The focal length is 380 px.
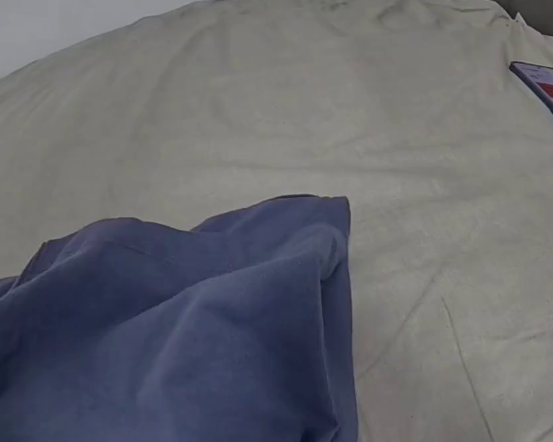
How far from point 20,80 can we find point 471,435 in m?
0.93

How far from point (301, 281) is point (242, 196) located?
11.6 centimetres

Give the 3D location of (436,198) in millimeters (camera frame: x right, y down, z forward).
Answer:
(95, -17, 216)

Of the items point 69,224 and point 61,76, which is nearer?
point 69,224

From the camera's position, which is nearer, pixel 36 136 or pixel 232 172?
pixel 232 172

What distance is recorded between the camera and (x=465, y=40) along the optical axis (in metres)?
0.44

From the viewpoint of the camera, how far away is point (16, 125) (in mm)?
422

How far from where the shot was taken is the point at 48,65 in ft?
2.31

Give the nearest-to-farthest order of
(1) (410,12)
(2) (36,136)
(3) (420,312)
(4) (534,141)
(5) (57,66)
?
(3) (420,312), (4) (534,141), (2) (36,136), (1) (410,12), (5) (57,66)

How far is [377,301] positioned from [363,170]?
102 millimetres

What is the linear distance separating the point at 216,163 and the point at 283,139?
5.2 centimetres

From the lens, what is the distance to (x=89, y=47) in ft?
2.41

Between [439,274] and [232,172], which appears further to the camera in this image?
[232,172]

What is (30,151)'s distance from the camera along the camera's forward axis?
34.5 centimetres

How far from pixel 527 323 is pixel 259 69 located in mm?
347

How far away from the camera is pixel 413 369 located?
0.14 meters

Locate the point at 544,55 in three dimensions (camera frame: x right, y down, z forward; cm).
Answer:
(33.5, -24.1, 39.1)

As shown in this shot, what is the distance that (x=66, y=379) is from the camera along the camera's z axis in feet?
0.43

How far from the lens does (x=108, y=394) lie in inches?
4.85

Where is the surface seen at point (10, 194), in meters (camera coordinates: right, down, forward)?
(-0.236, -0.040, 0.289)

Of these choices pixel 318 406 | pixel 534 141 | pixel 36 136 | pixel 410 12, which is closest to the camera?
pixel 318 406

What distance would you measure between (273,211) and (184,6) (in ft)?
3.36

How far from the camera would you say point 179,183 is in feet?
0.83
